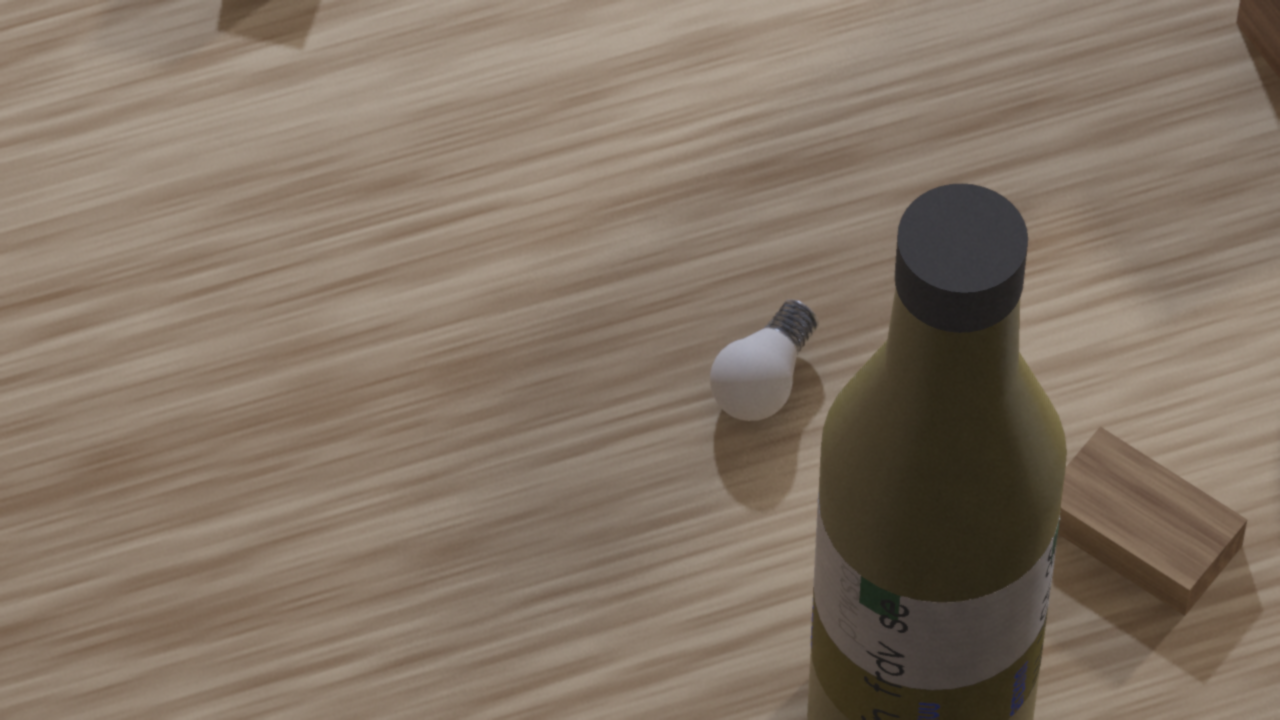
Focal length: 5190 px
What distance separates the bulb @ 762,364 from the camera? 1.41m
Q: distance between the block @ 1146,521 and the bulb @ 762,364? 0.11m
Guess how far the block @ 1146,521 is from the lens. 1.40m
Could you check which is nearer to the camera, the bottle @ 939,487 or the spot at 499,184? the bottle @ 939,487
